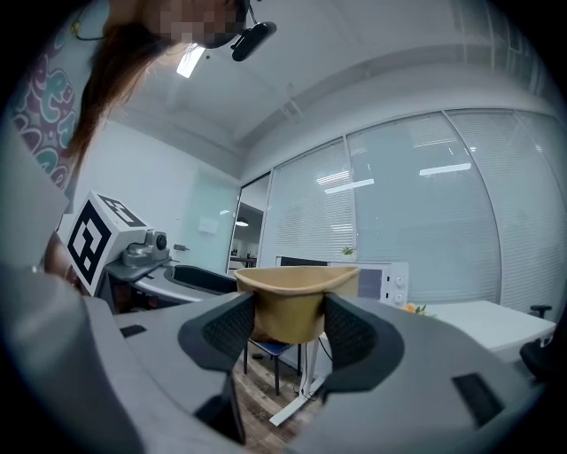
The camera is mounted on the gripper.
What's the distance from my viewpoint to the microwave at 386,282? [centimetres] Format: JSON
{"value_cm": 52}
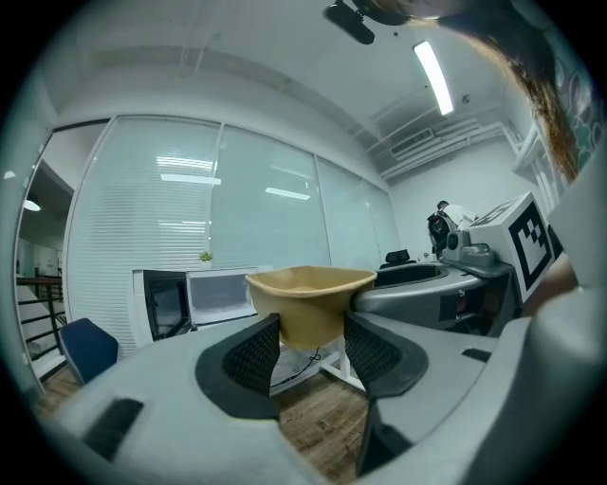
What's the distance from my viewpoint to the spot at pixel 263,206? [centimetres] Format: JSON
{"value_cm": 111}
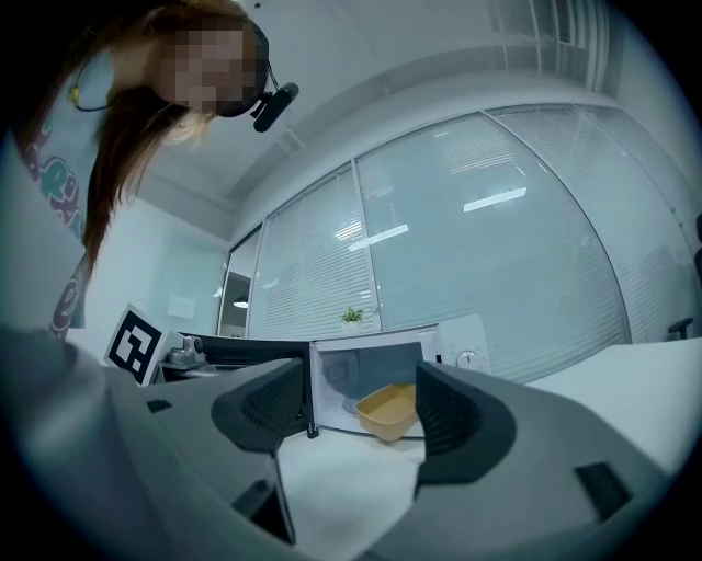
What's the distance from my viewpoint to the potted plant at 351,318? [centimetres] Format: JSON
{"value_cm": 48}
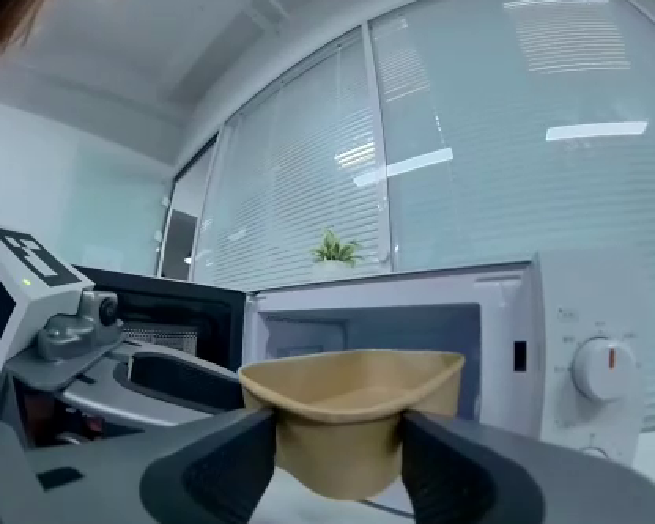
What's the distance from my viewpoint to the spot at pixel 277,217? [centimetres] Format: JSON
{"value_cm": 86}
